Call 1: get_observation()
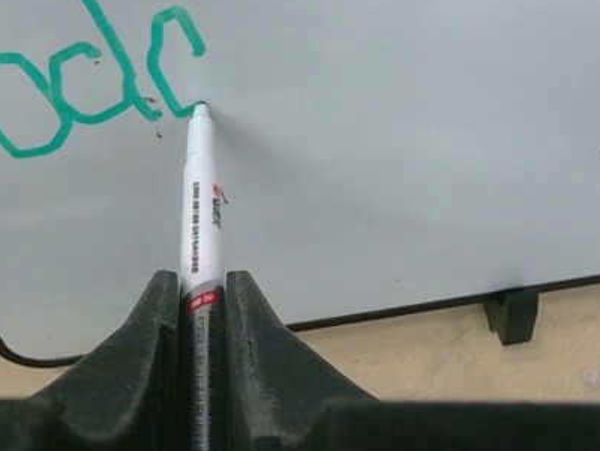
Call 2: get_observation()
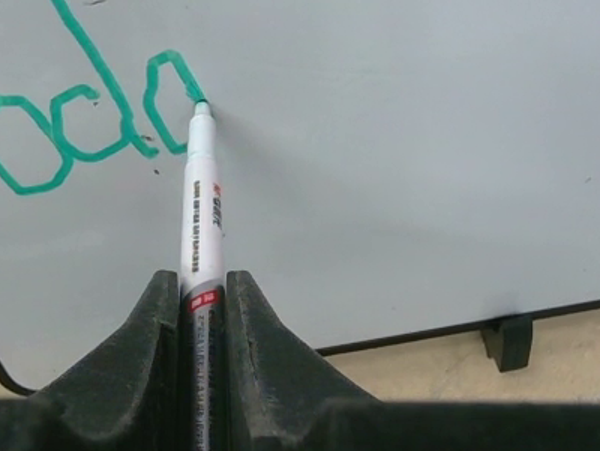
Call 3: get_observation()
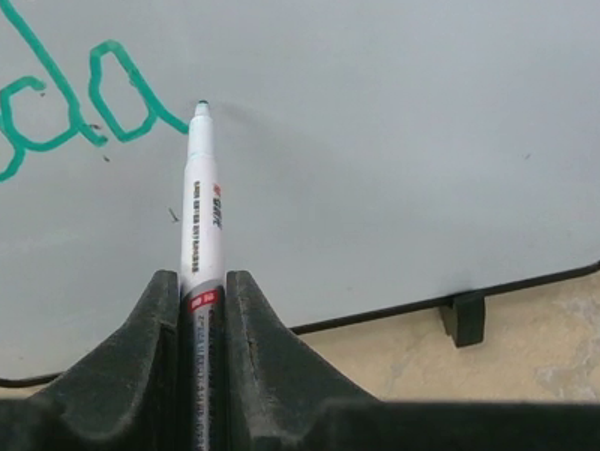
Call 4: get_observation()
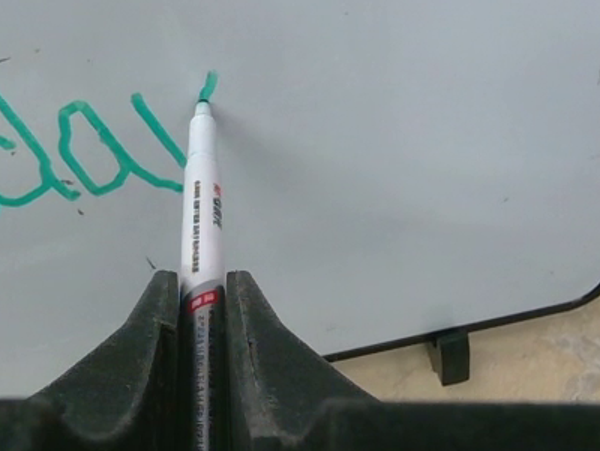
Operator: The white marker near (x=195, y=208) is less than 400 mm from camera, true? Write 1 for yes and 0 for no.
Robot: 1
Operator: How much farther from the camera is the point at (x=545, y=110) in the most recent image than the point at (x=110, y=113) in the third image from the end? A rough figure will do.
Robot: 33 mm.
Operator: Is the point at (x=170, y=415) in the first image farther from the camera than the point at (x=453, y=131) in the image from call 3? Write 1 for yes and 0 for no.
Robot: 0
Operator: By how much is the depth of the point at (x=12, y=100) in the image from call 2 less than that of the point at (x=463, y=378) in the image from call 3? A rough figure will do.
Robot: 139 mm.
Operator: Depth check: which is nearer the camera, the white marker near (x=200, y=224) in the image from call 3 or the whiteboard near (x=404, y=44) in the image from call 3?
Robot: The white marker.
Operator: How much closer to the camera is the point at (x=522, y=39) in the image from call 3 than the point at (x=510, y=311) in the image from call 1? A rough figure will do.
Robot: 67 mm.
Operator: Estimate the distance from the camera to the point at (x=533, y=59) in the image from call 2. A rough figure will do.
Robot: ~211 mm.
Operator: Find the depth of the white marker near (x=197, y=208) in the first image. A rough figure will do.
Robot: ~159 mm.
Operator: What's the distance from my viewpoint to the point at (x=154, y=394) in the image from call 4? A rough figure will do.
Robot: ~81 mm.
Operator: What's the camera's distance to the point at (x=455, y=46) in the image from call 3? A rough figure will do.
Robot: ~218 mm.
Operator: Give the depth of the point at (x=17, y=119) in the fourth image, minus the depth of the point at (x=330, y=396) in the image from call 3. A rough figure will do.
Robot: 107 mm.
